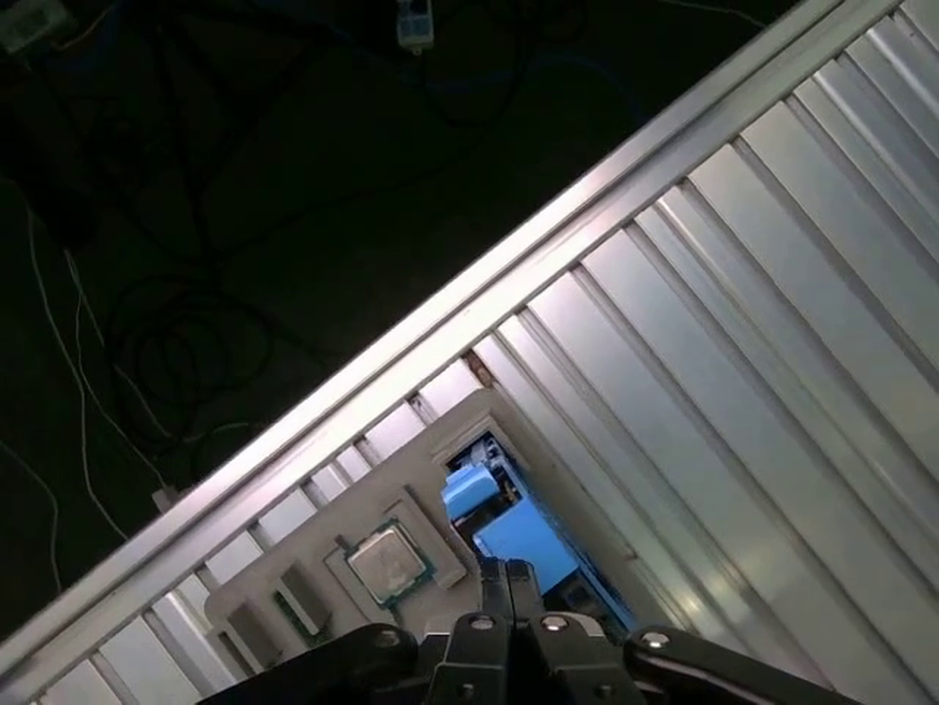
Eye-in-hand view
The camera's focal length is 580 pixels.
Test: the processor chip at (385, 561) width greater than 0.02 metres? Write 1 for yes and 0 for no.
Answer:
1
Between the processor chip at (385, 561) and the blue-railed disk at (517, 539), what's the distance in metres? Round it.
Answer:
0.16
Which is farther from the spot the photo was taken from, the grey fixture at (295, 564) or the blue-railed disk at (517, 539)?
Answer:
grey fixture
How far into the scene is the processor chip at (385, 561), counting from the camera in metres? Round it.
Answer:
0.31
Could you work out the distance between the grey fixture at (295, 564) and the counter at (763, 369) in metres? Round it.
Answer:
0.29
